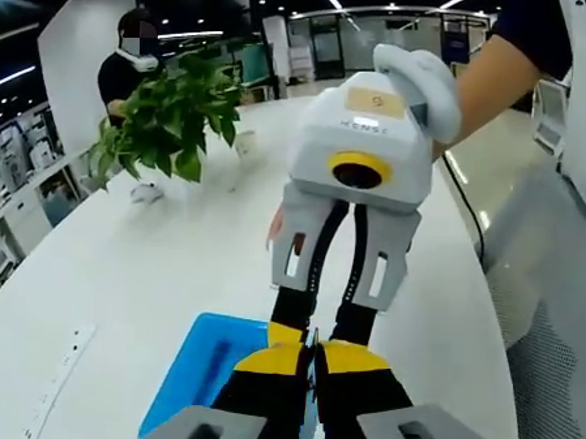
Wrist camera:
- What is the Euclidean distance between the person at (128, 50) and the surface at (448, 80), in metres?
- approximately 1.552 metres
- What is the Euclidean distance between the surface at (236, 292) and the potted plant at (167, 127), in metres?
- approximately 0.330 metres
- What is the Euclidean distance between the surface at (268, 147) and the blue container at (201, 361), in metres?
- approximately 0.727 metres
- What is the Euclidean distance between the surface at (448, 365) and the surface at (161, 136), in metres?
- approximately 0.611 metres
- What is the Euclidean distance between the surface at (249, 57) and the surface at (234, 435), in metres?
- approximately 1.861 metres
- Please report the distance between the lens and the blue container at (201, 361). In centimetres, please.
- approximately 27.0 centimetres
